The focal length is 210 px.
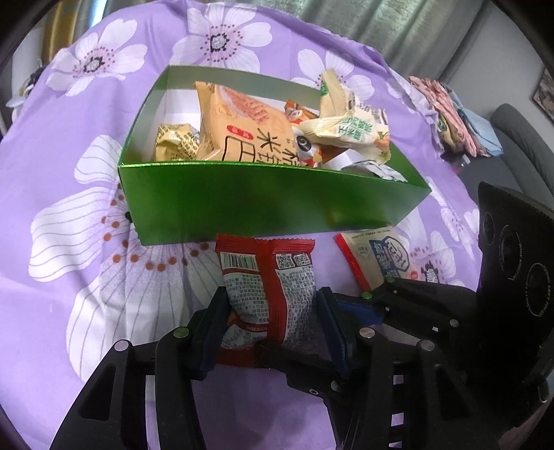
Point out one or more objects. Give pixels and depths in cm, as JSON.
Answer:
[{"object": "green box", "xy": [262, 205], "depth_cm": 12.7}, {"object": "red packet", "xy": [268, 297], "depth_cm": 10.8}]

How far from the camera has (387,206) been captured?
0.179 metres

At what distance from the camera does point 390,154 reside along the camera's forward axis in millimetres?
163

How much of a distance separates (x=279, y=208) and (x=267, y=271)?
0.136ft

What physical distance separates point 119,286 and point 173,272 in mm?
38

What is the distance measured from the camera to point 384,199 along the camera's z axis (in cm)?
16.4

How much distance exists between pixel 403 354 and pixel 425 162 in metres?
0.701

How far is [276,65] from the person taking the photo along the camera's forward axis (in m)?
0.368

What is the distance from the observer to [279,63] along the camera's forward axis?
36.6cm

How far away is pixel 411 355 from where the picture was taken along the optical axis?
0.060 meters

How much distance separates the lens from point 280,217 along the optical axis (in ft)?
0.476

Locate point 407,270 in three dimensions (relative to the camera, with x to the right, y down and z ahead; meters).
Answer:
(0.129, 0.034, 0.179)

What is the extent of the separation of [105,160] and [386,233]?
0.281 meters

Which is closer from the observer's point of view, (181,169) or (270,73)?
(181,169)

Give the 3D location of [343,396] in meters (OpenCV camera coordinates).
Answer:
(0.027, 0.063, 0.063)

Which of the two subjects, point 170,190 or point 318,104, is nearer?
point 170,190

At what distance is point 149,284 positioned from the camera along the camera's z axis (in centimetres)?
11.3

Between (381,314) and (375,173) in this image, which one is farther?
(375,173)
